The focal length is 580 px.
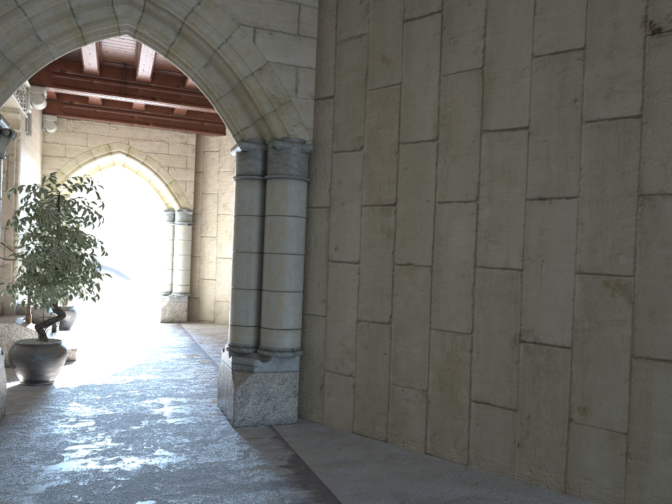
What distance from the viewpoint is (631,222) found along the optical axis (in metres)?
2.49

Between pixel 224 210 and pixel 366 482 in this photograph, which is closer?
pixel 366 482

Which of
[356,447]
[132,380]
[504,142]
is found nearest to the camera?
[504,142]

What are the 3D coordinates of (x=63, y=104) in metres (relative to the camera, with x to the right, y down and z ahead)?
(-3.85, -2.46, 8.20)

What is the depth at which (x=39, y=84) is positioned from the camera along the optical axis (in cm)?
678

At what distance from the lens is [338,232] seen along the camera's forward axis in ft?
11.7

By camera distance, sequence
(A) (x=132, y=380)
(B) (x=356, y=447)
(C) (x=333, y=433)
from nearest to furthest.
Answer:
(B) (x=356, y=447) → (C) (x=333, y=433) → (A) (x=132, y=380)

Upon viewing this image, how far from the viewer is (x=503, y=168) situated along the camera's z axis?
113 inches

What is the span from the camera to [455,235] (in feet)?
9.97

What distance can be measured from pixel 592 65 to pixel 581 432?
5.39ft

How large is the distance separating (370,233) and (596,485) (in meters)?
1.73

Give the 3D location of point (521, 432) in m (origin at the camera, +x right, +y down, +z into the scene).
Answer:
(0.89, 0.74, 2.80)

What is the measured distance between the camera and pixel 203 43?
11.2 feet

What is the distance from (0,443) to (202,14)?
102 inches

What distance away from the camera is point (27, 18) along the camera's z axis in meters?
3.07

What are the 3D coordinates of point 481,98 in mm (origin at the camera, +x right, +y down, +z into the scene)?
(737, -915, 2949)

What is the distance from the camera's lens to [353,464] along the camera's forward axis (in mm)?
2935

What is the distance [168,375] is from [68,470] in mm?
2259

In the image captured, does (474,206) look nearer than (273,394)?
Yes

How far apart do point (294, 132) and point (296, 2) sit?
78 cm

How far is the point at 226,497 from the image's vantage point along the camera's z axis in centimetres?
245

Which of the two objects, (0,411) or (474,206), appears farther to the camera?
(0,411)

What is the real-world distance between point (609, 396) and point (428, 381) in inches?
36.1
